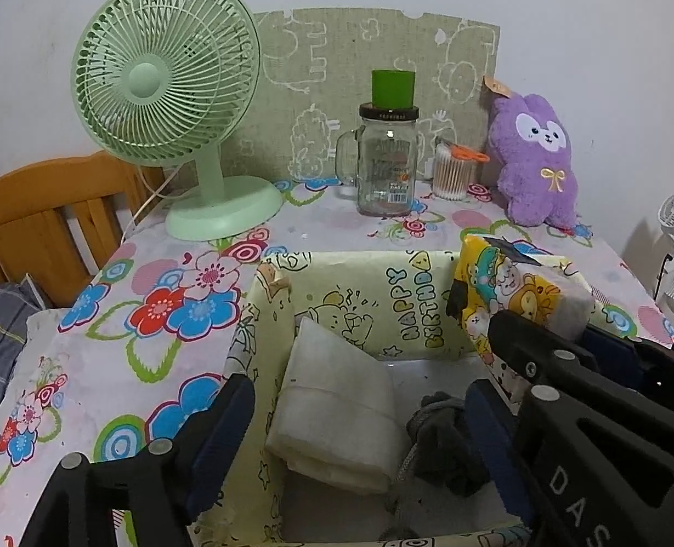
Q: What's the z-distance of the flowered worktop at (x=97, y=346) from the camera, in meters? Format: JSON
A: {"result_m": 0.262}
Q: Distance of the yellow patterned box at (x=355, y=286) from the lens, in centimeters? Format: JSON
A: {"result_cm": 19.3}
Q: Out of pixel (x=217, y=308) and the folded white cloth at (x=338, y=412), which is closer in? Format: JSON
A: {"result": "folded white cloth at (x=338, y=412)"}
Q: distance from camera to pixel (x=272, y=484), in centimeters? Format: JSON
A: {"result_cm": 13.1}
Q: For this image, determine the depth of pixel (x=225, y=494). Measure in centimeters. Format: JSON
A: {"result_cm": 9.0}
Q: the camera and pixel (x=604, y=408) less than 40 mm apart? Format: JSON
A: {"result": false}
